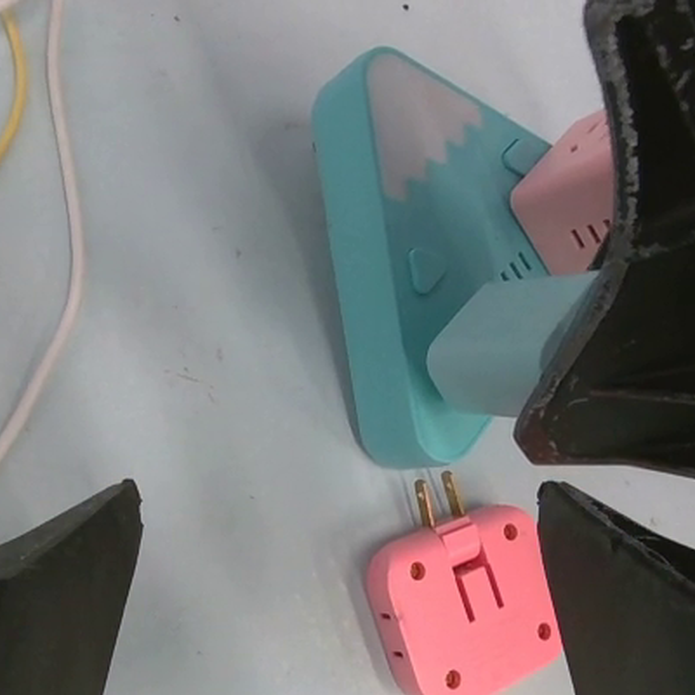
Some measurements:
<question>Suppose a fan blew on the pink adapter near x=461, y=598 from the side that faces away from the centre of the picture. Which way would it get pushed, right or left? Return JSON.</question>
<answer>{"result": "left"}</answer>
<question>Compared with the left side of the image, does the right side show less or more of the pink adapter near x=461, y=598? Return JSON.</question>
<answer>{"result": "more"}</answer>
